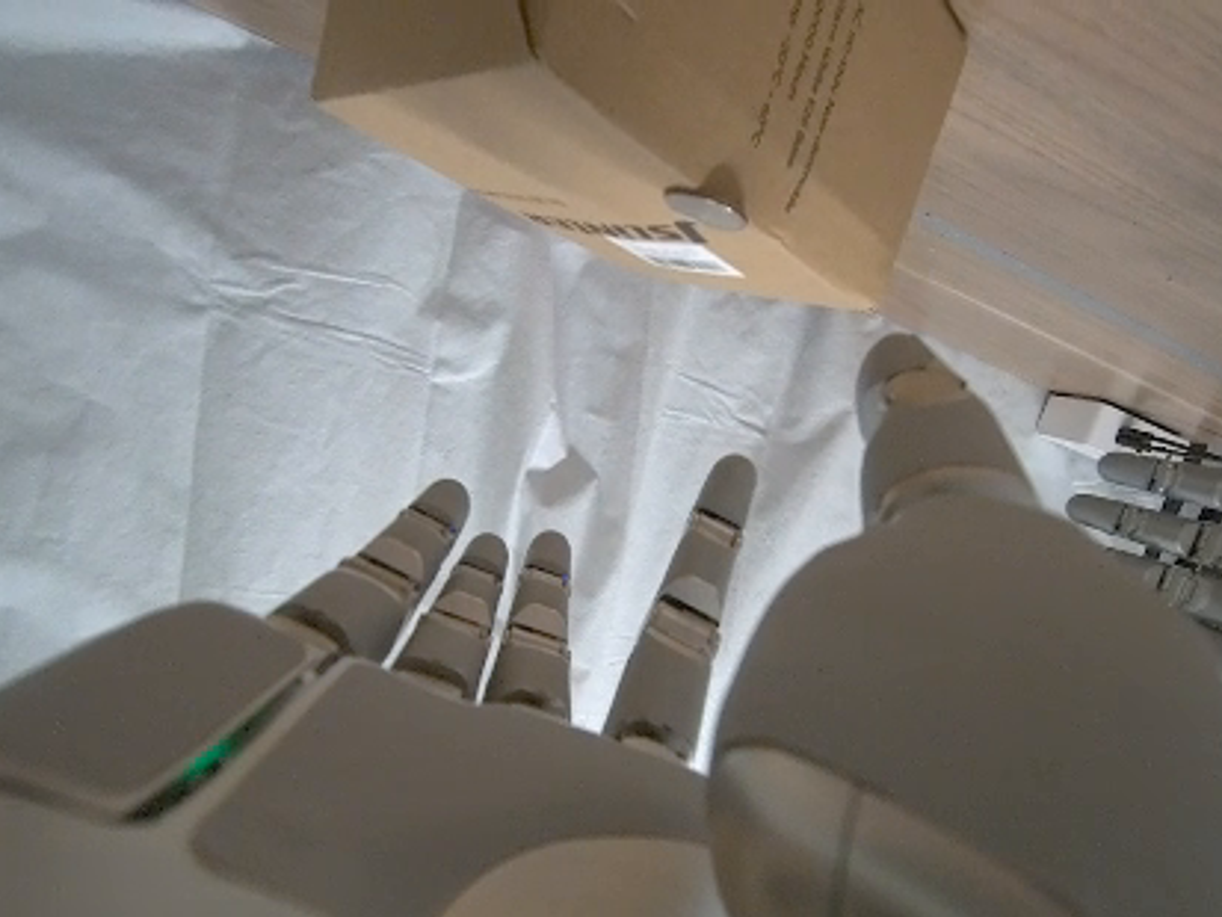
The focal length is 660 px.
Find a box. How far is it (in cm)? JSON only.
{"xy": [708, 131], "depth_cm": 15.3}
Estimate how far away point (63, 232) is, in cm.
50.5
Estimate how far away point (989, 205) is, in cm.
33.3
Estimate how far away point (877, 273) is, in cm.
20.3
